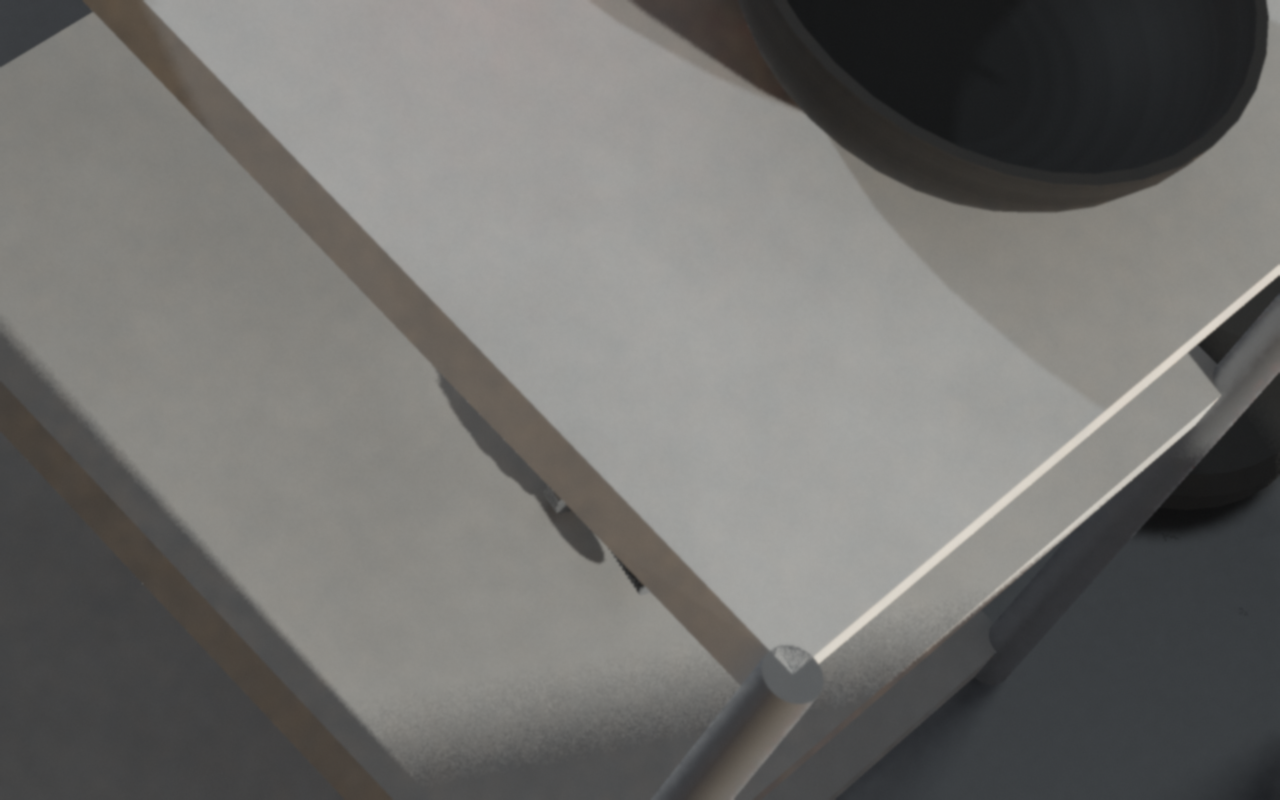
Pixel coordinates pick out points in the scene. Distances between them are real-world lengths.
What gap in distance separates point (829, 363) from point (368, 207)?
0.105m

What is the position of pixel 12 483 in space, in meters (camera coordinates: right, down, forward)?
(-0.171, 0.023, 1.203)

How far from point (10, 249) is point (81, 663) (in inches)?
6.25

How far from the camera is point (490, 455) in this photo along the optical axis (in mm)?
1083

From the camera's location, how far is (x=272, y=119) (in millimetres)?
926

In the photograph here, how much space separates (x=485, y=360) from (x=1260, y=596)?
0.504m

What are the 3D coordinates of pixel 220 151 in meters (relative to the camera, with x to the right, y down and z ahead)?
(-0.105, -0.062, 1.102)

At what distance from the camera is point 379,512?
1.062m

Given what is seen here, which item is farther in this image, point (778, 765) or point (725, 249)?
point (778, 765)

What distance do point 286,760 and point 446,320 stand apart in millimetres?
300

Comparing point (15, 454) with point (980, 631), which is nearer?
point (15, 454)

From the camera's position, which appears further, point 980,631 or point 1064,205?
point 980,631

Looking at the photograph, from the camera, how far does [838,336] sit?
0.950 metres

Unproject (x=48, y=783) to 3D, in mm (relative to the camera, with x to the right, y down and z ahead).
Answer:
(-156, 101, 1159)

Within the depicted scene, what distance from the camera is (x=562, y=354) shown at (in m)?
0.921

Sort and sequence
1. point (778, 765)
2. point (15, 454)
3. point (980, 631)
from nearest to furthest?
point (778, 765) → point (15, 454) → point (980, 631)

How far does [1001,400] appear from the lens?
0.957m

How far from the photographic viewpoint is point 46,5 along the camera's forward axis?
1.314 meters

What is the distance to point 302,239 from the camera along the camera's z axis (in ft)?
3.599

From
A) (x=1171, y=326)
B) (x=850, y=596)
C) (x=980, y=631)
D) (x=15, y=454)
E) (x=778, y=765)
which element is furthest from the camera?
(x=980, y=631)

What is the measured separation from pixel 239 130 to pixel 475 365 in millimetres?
72

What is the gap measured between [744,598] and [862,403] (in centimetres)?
6.1

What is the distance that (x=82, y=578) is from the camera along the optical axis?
1195 millimetres
